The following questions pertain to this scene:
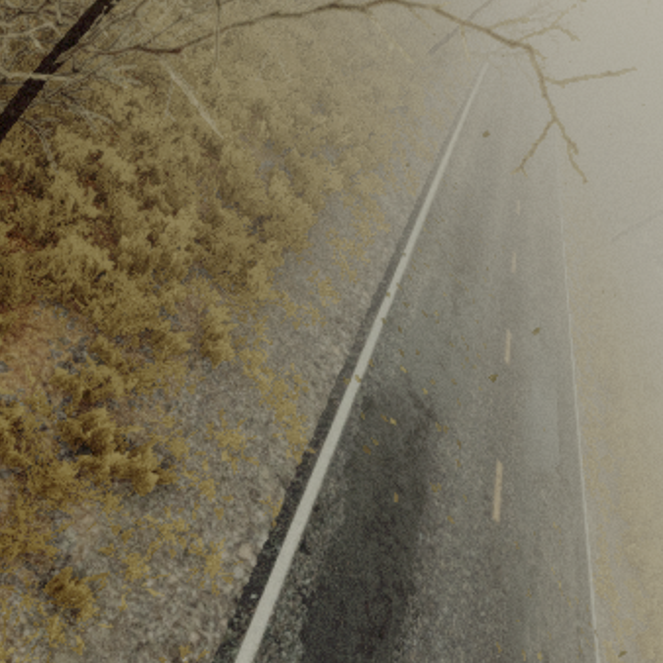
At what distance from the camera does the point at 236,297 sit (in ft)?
28.7

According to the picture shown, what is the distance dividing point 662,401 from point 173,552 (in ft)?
88.3

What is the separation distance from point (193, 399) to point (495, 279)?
461 inches

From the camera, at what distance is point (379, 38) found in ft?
66.6

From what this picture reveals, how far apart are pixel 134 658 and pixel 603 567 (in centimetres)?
1161

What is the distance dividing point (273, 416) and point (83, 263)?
2894 mm

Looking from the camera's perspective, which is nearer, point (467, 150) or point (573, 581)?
point (573, 581)

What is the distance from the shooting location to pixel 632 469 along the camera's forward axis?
730 inches

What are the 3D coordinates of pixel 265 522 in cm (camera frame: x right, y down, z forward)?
(-74, 221, 718)

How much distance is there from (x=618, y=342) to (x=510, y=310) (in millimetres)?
10546

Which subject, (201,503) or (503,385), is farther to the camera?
(503,385)

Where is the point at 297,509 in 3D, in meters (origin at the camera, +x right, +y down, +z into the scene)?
(-0.39, 2.15, 7.50)

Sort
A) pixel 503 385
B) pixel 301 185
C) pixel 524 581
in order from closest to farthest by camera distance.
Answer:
pixel 524 581, pixel 301 185, pixel 503 385

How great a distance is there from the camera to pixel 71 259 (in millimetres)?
6787

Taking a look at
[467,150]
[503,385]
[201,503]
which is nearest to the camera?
[201,503]

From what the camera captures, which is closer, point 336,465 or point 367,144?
point 336,465

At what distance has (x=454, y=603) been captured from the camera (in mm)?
8575

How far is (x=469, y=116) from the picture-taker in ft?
82.0

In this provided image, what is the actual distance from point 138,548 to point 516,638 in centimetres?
636

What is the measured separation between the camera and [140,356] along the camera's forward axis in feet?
23.5

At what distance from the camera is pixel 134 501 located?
6199mm

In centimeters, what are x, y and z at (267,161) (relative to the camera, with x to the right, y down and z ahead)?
(-108, -298, 1153)

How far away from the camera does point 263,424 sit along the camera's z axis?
804 cm
